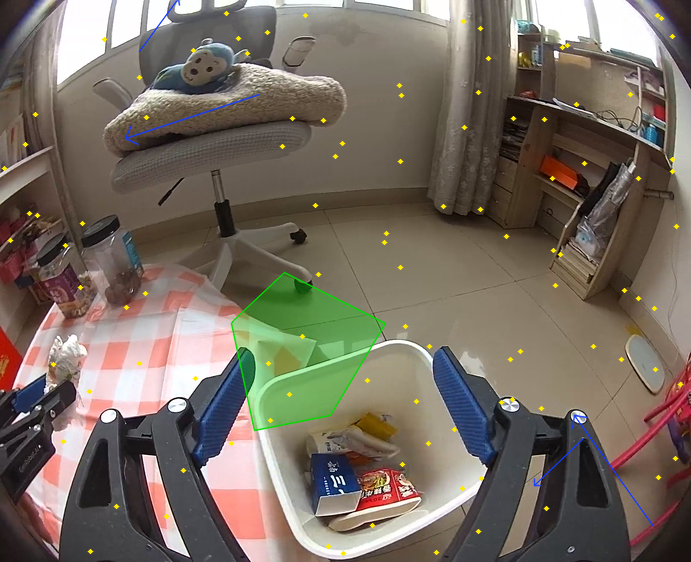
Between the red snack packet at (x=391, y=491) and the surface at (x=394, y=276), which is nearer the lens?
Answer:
the red snack packet at (x=391, y=491)
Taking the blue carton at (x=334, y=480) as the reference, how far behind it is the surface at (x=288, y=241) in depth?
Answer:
780 mm
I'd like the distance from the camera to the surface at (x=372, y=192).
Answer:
1340 mm
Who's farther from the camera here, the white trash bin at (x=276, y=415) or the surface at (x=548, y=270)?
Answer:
the surface at (x=548, y=270)
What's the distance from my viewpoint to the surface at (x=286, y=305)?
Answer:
777 mm
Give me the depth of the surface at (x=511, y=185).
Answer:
1083 mm
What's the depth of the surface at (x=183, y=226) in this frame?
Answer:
1168 mm
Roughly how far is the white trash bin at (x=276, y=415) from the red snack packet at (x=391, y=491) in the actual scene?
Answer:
193 mm
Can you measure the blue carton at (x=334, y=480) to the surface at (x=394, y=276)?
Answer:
693 mm
